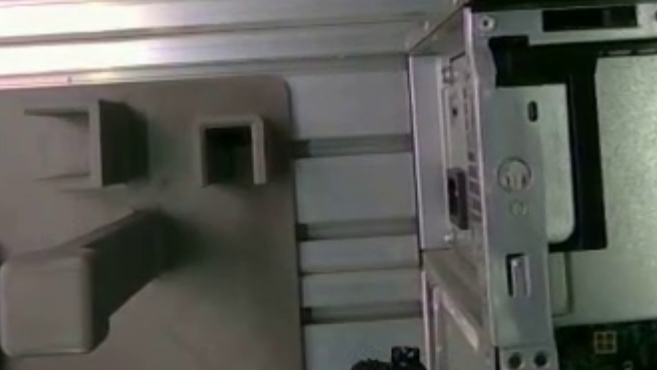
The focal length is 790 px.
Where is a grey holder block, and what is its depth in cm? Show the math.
Pixel: (60, 293)
Edge pixels: (67, 242), (101, 338)
Apparent span = √((101 - 67)² + (338 - 242)²) = 102 px
Physical span ≈ 3.1 cm
Distance from the camera = focal length × physical span / apparent span = 790 × 3.1 / 102 = 24.0 cm
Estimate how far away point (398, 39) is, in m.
0.388
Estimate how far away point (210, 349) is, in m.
0.371
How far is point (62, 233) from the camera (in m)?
0.372
